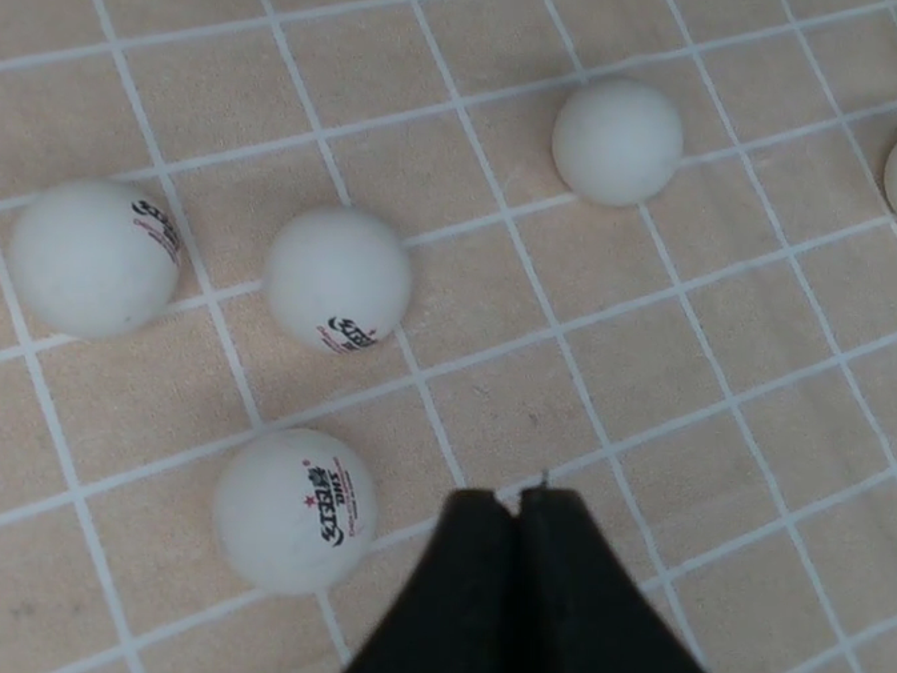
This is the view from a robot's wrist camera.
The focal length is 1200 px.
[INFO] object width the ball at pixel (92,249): 4.0 cm.
